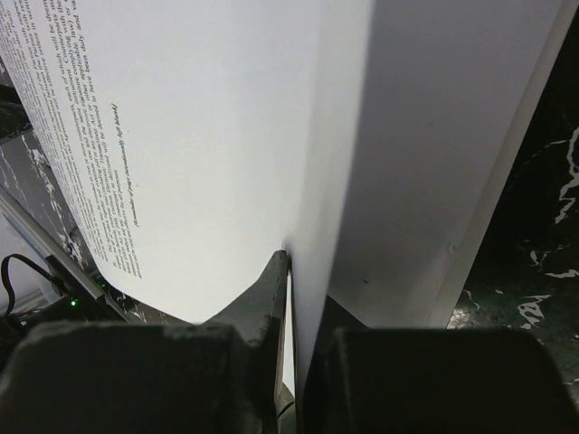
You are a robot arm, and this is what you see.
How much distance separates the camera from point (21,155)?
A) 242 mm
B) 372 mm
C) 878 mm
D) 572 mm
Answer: B
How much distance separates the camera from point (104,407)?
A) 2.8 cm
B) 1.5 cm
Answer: A
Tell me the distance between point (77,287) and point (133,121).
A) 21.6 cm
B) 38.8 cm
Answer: B
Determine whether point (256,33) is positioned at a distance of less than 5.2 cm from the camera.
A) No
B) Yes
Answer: A
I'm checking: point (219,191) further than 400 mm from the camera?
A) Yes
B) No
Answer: B
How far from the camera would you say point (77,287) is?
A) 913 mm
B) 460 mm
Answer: B
